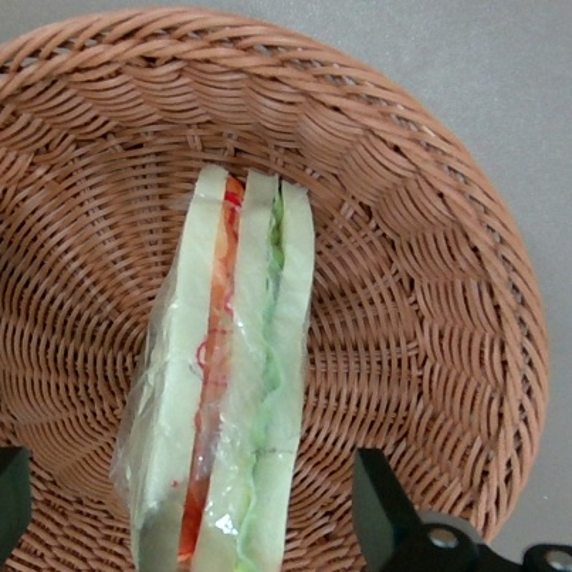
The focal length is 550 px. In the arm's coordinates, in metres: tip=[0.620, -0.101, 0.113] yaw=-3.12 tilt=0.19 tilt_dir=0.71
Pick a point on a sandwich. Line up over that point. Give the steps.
Sandwich: at (226, 400)
Where the gripper would land: (195, 456)
Gap right in the image ~ 0.007 m
Gap up in the image ~ 0.010 m
Image right, in the arm's axes = (cos(yaw), sin(yaw)) = (cos(-3.12), sin(-3.12)) = (-1.000, -0.022)
Image up, in the arm's axes = (-sin(yaw), cos(yaw)) = (0.022, -1.000)
Move = gap right * image right + gap up * image up = 0.007 * (-1.000, -0.022) + 0.010 * (0.022, -1.000) = (-0.007, -0.010) m
Target = tip + move = (0.620, -0.101) + (-0.007, -0.010) = (0.613, -0.111) m
Length of the move = sqrt((-0.007)**2 + (-0.010)**2) = 0.012 m
Lined up before the move (within 0.02 m)? 0.012 < 0.02, so yes
